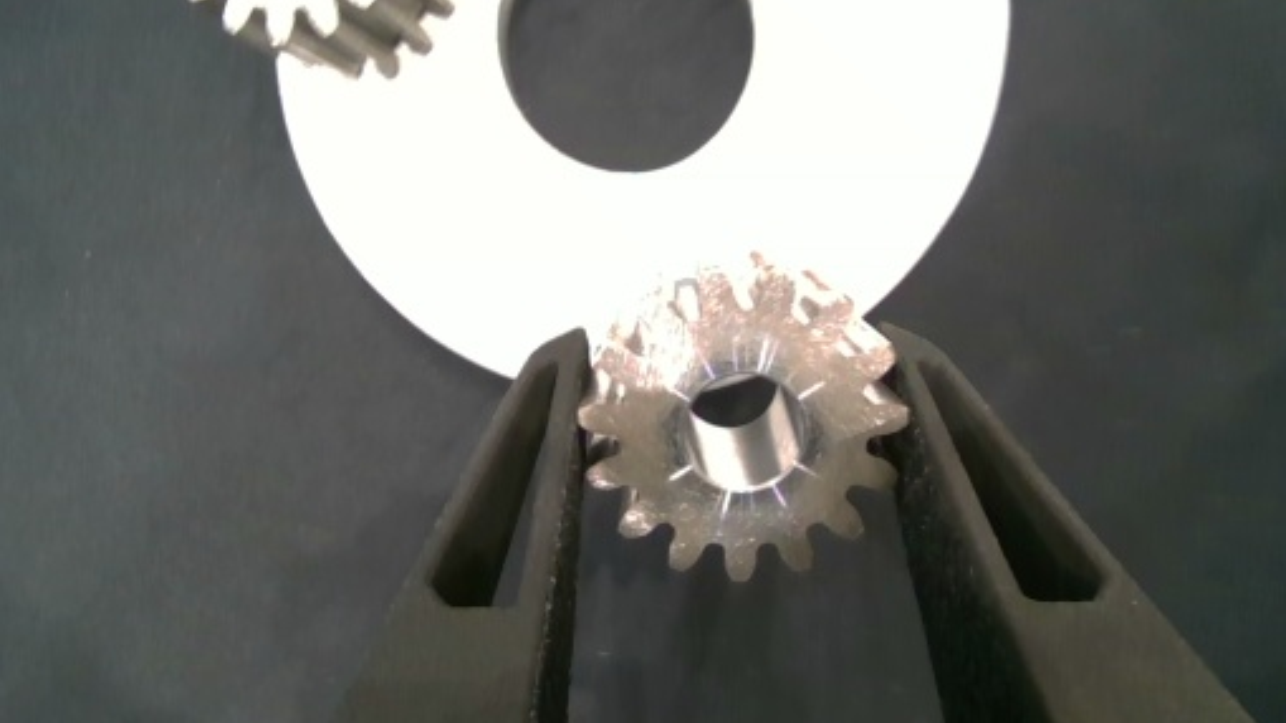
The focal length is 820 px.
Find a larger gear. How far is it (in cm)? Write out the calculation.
Location: (751, 337)
Edge pixels: (626, 498), (878, 334)
Size in pixels = sqrt((878 - 626)^2 + (498 - 334)^2) = 301 px
Physical size ≈ 3.8 cm
Depth = focal length * physical size / size in pixels = 820 * 3.8 / 301 = 10.4 cm
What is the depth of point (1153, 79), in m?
0.155
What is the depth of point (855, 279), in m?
0.158
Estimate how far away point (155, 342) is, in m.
0.179
